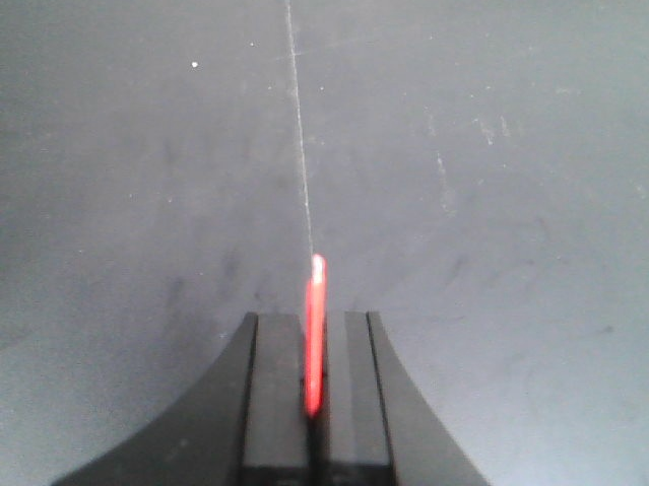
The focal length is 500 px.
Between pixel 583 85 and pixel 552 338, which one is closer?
pixel 552 338

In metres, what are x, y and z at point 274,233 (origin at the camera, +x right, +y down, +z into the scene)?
(-0.022, -0.004, 0.221)

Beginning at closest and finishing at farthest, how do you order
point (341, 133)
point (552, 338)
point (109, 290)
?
point (109, 290) → point (552, 338) → point (341, 133)

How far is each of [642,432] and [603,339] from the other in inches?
1.53

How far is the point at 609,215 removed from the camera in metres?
0.251

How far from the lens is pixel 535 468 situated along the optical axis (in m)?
0.200

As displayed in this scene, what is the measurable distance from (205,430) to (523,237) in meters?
0.201

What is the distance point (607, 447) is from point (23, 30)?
323 mm

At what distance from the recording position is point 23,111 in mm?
225

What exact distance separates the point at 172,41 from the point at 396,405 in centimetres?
23.2

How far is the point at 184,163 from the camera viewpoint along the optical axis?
0.744 ft

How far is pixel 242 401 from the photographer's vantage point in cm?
8.1

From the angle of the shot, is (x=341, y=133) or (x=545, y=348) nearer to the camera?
(x=545, y=348)

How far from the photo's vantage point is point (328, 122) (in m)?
0.248

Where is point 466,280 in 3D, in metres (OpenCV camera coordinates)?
(0.063, 0.017, 0.226)

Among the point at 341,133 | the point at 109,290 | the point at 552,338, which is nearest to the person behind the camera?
the point at 109,290

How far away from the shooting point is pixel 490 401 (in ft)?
0.680

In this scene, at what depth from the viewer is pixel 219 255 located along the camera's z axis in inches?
8.39

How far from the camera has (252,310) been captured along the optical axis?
8.08 inches

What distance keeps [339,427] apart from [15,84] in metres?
0.234

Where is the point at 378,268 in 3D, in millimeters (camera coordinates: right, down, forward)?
(24, 11, 222)

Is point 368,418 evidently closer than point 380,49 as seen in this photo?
Yes
